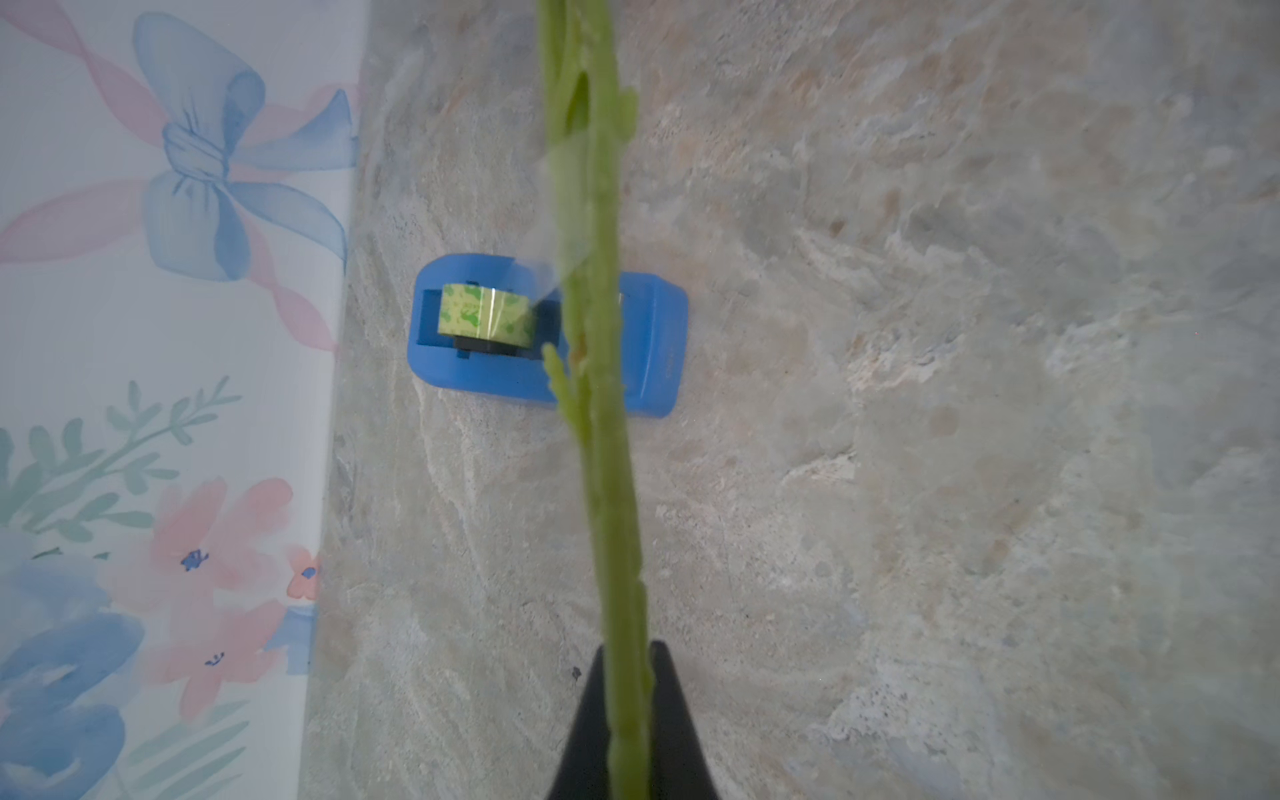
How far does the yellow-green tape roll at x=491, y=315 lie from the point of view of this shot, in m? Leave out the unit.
0.167
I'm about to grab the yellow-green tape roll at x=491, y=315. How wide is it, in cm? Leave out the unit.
1.8
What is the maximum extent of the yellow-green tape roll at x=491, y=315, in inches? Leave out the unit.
1.4
